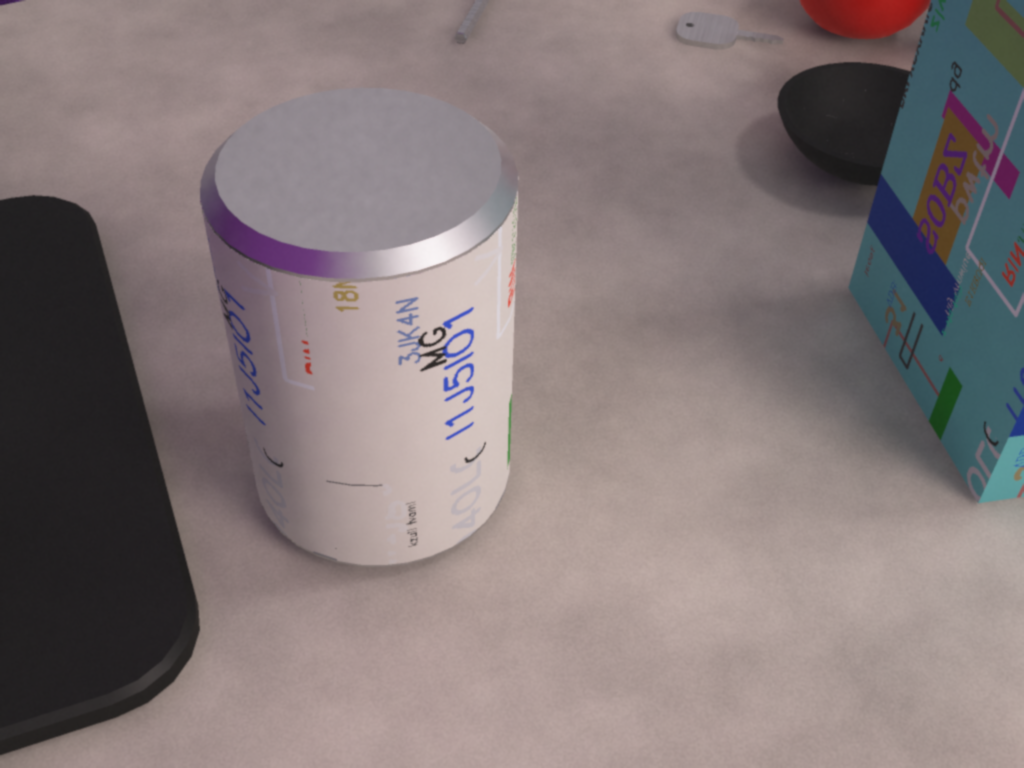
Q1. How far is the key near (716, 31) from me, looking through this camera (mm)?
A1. 543

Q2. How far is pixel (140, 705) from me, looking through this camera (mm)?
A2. 297

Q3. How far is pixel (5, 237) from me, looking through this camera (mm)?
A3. 415

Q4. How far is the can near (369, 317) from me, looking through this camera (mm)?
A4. 263

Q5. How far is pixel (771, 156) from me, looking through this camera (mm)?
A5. 478

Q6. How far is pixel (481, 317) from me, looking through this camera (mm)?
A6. 281

